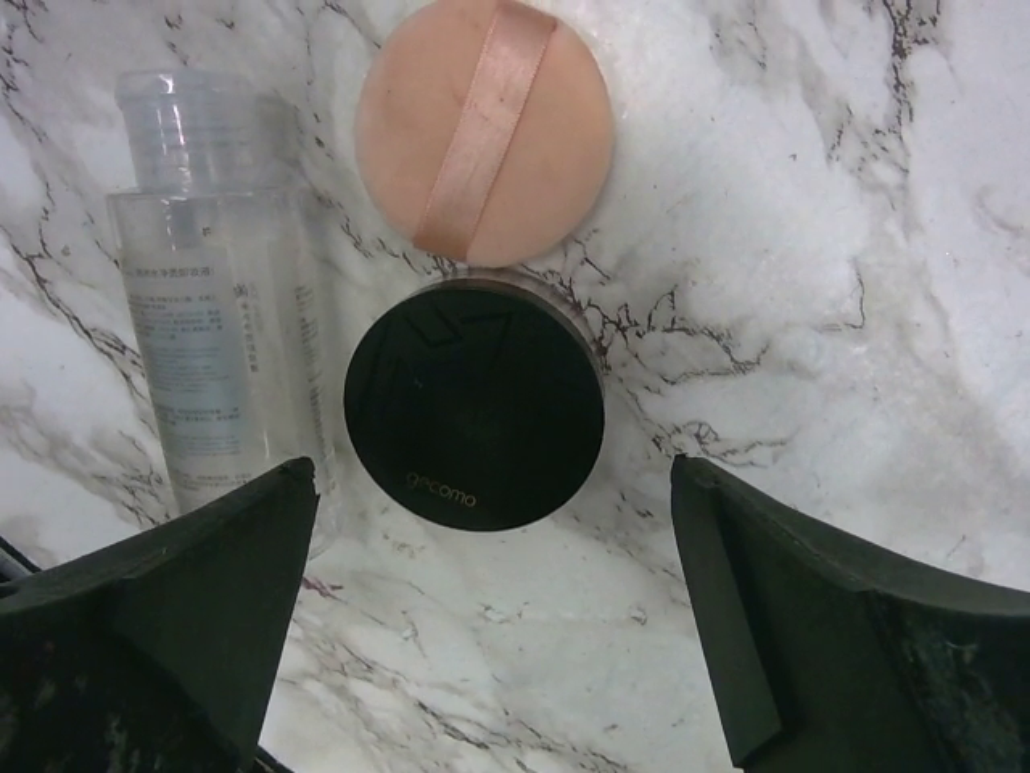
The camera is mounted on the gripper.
Any idea how wide the black round compact is?
roughly 0.062 meters
